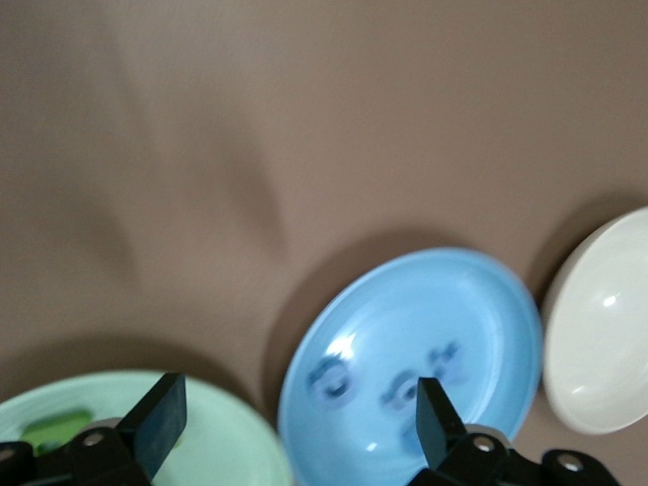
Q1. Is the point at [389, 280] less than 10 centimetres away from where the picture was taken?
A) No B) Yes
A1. A

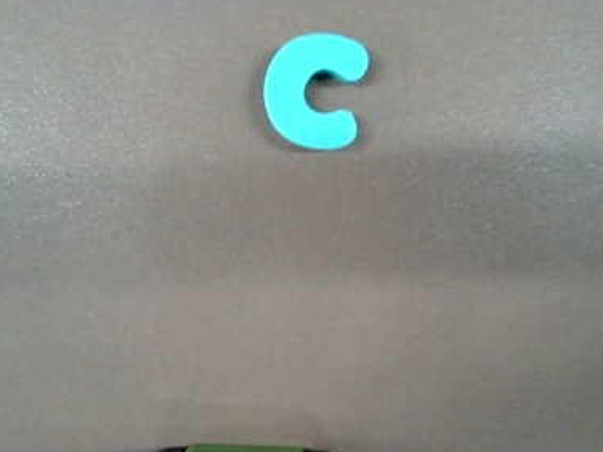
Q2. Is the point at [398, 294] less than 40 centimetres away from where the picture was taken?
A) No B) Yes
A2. B

